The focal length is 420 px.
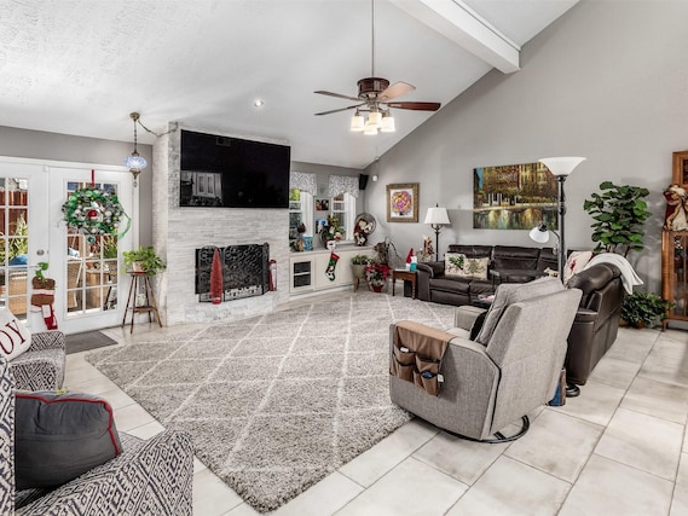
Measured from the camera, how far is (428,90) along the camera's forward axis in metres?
6.44

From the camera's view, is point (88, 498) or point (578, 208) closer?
point (88, 498)

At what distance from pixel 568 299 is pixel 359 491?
167cm

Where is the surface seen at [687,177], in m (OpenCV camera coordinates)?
(4.07, -0.96, 5.07)

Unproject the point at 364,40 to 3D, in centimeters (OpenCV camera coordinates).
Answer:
(23, -253, 484)

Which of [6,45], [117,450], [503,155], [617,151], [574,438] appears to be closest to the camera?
[117,450]

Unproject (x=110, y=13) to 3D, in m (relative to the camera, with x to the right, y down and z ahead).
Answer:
(-1.86, -1.95, 3.27)

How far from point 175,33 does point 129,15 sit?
429 mm

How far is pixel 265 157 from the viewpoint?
20.0 ft

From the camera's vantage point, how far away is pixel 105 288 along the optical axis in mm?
5162

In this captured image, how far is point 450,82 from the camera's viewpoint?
6520 millimetres

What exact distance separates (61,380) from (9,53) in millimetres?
2717

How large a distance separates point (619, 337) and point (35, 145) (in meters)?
6.87

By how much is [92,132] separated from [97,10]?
1.97m

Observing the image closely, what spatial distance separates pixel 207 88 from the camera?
4634mm

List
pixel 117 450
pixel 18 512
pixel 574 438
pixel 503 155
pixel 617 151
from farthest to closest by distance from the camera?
1. pixel 503 155
2. pixel 617 151
3. pixel 574 438
4. pixel 117 450
5. pixel 18 512

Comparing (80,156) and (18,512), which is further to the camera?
(80,156)

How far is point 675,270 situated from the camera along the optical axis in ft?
16.6

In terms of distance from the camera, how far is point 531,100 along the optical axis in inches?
249

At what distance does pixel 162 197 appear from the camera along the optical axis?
5.18 meters

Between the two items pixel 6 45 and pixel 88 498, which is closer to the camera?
pixel 88 498

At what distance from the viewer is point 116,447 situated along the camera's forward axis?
1321 millimetres

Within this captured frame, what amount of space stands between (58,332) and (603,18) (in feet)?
23.5
